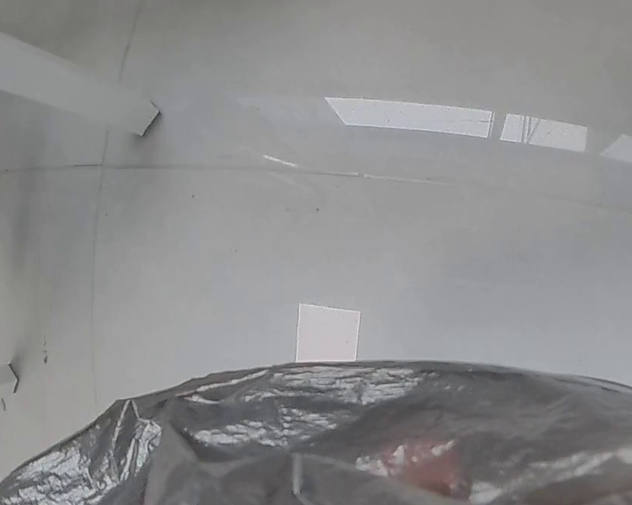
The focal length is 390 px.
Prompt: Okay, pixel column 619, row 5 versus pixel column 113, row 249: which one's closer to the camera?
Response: Pixel column 619, row 5.

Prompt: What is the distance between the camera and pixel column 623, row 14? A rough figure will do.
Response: About 21 cm.

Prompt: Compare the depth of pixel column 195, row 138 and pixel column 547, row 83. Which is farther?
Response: Pixel column 195, row 138.

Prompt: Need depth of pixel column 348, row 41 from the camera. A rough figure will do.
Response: About 28 cm.

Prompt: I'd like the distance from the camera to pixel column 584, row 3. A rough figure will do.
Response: About 22 cm.

